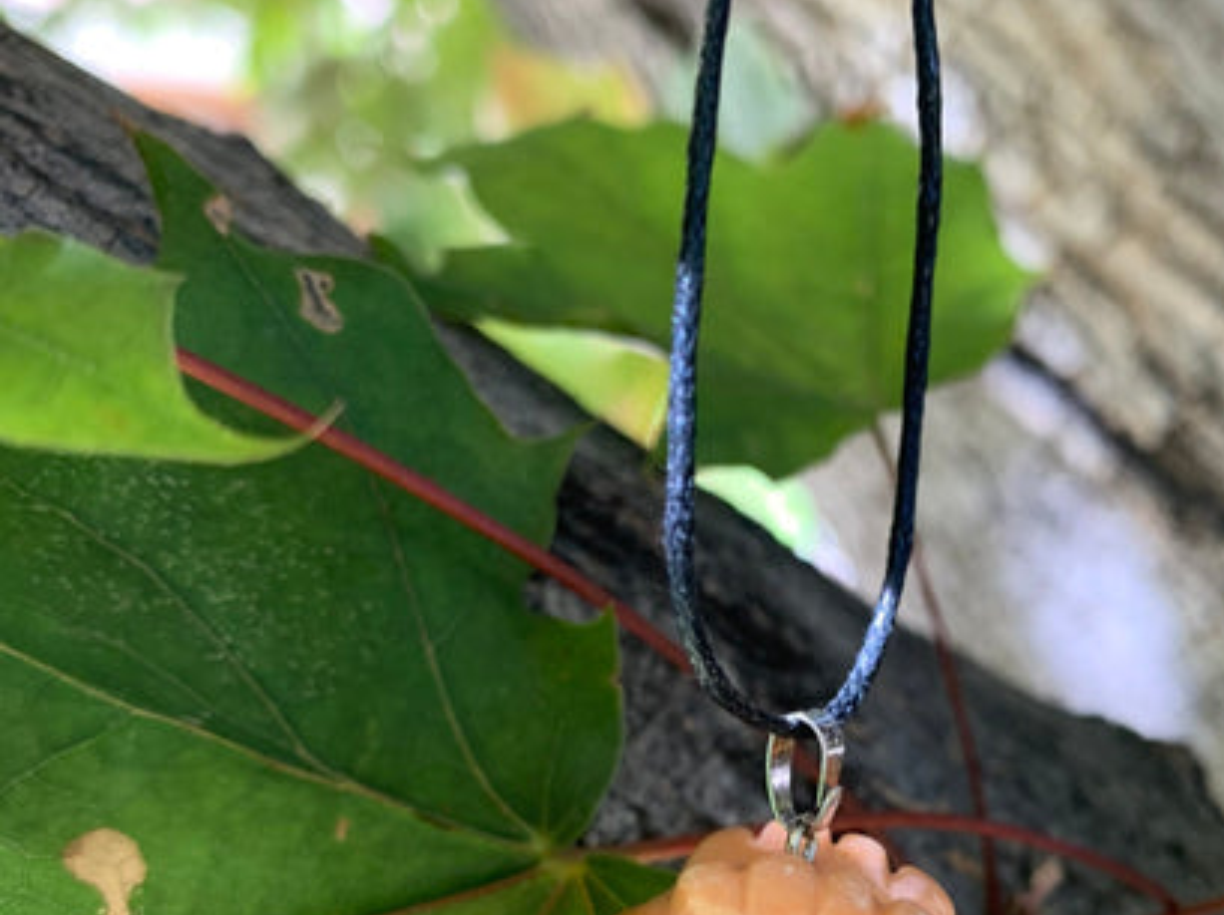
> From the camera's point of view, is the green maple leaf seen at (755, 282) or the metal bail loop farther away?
the green maple leaf
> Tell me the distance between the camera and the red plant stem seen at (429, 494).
around 17.8 cm
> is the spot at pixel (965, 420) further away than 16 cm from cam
yep
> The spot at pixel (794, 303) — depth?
around 23.2 cm
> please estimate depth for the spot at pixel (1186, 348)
around 32.3 cm
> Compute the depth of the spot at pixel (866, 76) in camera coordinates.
around 34.3 cm
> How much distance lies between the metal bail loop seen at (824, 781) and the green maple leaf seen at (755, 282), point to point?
around 6.9 cm
